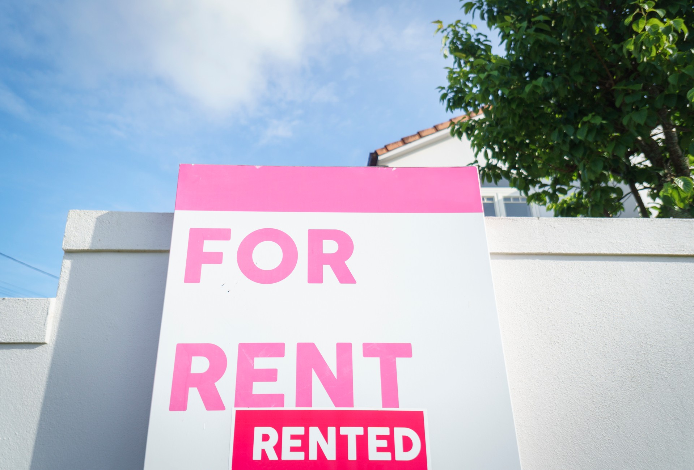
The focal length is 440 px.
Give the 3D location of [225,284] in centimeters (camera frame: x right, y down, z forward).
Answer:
(-65, 27, 232)

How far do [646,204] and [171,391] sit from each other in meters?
9.94

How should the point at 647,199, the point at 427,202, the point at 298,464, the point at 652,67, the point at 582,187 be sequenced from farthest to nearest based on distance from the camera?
the point at 647,199 → the point at 582,187 → the point at 652,67 → the point at 427,202 → the point at 298,464

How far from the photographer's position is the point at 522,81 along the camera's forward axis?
425 cm

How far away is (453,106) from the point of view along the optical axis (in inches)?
206

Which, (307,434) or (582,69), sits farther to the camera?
(582,69)

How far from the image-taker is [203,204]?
8.07 ft

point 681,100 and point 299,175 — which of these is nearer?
point 299,175

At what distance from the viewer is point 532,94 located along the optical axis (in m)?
4.17

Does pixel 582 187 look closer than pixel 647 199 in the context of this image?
Yes

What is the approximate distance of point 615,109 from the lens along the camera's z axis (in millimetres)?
4172

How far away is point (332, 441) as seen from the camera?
2.08 m

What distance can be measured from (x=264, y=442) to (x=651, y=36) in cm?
394

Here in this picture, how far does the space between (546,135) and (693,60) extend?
1281 mm

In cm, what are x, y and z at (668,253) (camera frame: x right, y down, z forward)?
(192, 11, 260)

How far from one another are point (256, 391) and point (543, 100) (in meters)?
3.83

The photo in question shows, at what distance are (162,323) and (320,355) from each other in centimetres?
82

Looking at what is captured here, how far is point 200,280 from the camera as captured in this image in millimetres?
2324

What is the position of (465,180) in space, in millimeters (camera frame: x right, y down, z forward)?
(703, -325, 2586)

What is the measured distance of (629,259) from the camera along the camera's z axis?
2.61m

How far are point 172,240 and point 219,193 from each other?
37 cm

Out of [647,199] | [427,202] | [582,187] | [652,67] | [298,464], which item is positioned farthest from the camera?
[647,199]

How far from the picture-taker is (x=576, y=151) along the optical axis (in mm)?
4001
